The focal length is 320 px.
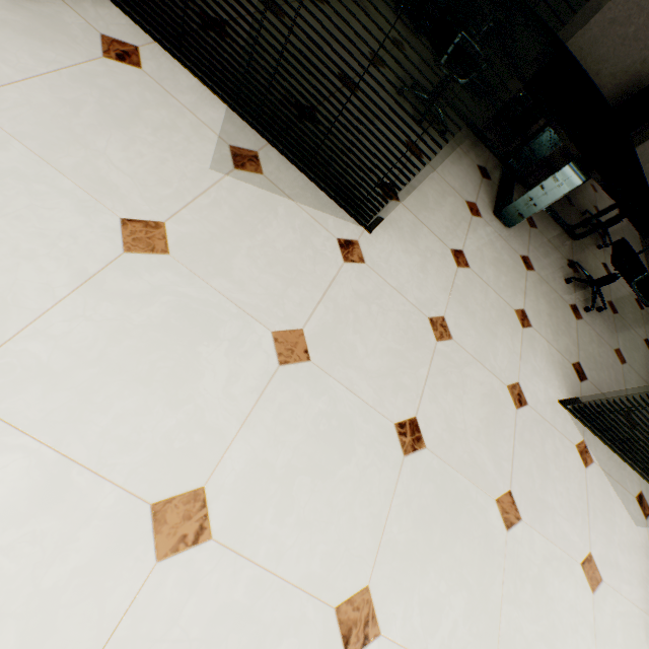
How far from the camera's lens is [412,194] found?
2.48 metres

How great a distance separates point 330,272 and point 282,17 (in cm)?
221

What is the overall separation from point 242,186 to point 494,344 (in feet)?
6.34

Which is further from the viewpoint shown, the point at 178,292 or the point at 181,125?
the point at 181,125

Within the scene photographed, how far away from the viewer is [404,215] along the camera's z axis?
232 centimetres

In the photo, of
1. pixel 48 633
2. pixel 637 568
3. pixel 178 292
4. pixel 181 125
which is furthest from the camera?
pixel 637 568

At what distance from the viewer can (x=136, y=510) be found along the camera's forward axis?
3.25 feet

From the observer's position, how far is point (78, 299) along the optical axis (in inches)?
44.0

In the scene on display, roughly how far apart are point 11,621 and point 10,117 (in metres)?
1.63

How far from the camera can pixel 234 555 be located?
107cm

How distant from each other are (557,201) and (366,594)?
4941 millimetres

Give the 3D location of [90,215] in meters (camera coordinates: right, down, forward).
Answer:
(-0.89, -0.42, 1.24)

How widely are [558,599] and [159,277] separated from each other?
8.32ft

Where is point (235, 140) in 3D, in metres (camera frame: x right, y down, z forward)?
(-0.48, -1.00, 1.76)

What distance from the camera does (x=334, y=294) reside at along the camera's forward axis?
171cm

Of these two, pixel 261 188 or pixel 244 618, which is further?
pixel 261 188

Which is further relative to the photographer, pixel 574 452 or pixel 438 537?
pixel 574 452

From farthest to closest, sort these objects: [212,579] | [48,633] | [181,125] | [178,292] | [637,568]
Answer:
[637,568] → [181,125] → [178,292] → [212,579] → [48,633]

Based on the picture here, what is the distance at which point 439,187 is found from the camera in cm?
275

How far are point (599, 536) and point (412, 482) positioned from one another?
1596mm

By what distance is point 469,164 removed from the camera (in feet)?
10.6

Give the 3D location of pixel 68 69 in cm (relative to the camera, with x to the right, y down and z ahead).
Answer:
(-112, -111, 142)

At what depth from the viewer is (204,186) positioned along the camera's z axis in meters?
1.55
